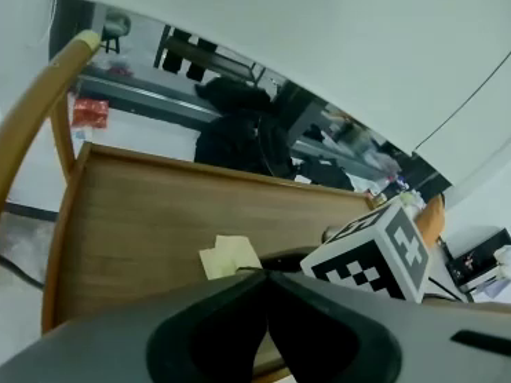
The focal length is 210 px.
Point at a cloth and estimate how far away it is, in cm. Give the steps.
Pixel: (226, 258)
Edge pixels: (201, 261), (252, 248)
Size in pixels = √((252 − 201)² + (261 − 248)²) = 53 px
True size ≈ 6.5 cm
Depth = focal length × true size ÷ size in pixels = 210 × 6.5 ÷ 53 = 25.8 cm
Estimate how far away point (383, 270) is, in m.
0.116
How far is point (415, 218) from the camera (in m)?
1.176
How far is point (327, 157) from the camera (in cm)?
117.8
